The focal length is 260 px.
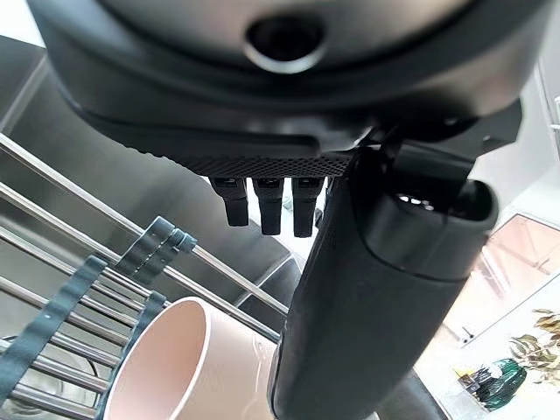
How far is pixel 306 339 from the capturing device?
7.6cm

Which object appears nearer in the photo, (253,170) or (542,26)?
(542,26)

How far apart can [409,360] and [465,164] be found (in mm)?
50

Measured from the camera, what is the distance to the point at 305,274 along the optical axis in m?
0.077

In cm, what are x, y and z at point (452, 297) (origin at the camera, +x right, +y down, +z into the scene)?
(3.6, 1.7, 5.9)

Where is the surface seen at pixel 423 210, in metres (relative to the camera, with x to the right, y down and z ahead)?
(0.026, -0.002, 0.053)

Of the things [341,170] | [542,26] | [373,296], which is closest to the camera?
[542,26]

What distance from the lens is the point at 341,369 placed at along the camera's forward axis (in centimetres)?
7.4

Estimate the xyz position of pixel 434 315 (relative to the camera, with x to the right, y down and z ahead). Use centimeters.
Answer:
(3.3, 2.2, 6.1)

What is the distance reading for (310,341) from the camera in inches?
2.96

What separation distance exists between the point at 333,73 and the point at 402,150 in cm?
2.0

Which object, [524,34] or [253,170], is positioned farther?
[253,170]

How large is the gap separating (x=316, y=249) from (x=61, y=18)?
0.067 meters

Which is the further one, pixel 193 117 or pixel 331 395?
pixel 331 395

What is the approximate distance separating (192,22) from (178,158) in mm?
42

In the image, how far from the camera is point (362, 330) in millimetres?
68

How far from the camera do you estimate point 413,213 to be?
0.172ft

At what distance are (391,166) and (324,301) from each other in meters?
0.038

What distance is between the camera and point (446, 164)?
0.054m

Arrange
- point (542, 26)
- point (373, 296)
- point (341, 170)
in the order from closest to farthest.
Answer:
point (542, 26)
point (373, 296)
point (341, 170)

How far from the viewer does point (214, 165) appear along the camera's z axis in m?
0.087

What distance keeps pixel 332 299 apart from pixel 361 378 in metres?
0.026

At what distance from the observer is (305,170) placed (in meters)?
0.085
